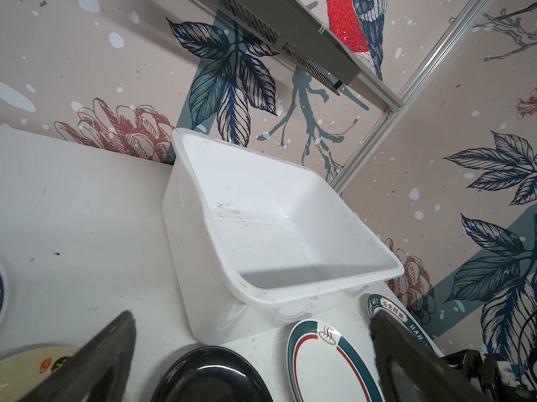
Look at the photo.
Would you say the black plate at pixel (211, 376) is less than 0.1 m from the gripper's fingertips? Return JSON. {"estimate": false}
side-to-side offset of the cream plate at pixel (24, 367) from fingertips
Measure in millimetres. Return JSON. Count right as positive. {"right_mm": -200}
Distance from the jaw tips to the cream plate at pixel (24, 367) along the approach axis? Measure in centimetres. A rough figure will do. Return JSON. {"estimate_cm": 6}
